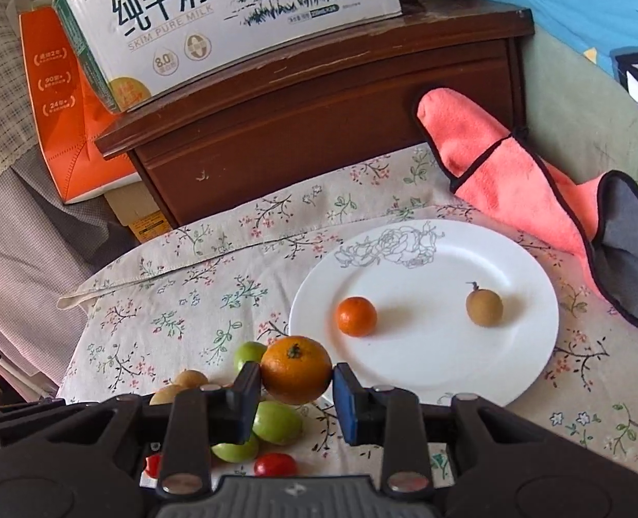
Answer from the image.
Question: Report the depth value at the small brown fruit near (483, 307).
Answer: 24.2 cm.

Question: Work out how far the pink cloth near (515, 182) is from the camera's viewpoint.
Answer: 33.3 cm.

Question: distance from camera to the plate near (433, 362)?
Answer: 24.5 cm.

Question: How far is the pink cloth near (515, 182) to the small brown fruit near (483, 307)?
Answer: 16.2 cm.

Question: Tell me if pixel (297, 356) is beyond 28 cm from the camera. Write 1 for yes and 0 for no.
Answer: 0

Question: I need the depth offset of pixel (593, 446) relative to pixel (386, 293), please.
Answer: -14.1 cm.

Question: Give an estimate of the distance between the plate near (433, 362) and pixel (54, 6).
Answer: 56.8 cm.

